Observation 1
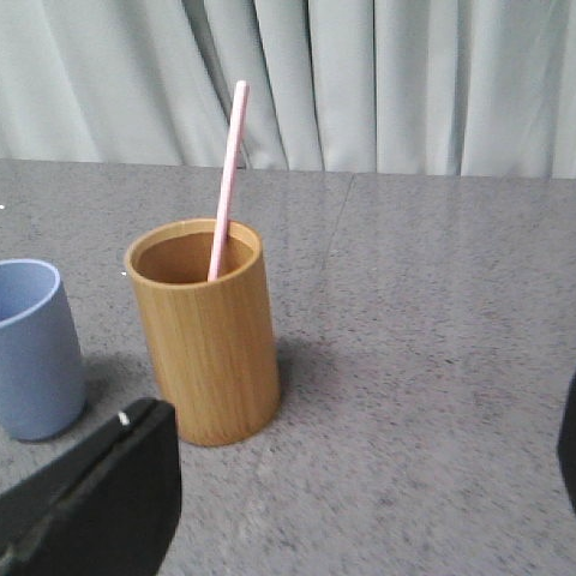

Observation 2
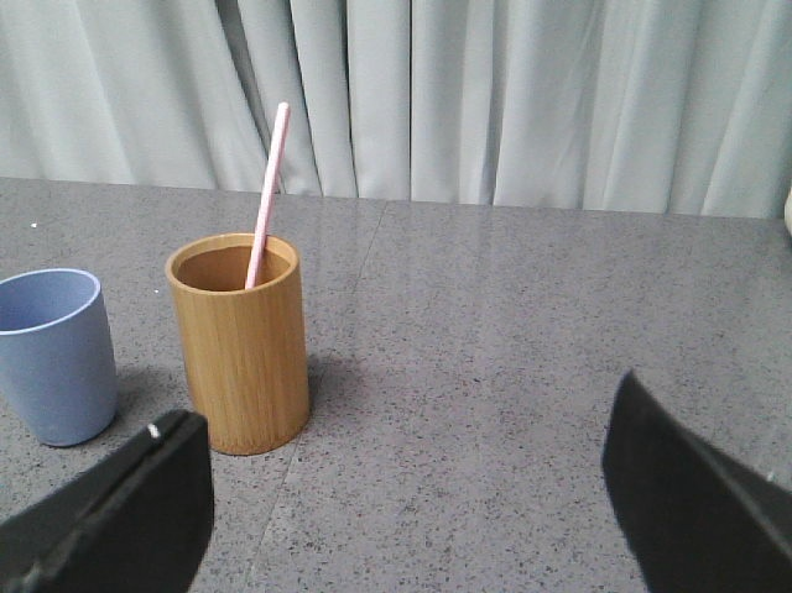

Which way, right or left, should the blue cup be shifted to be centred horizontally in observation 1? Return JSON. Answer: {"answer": "right"}
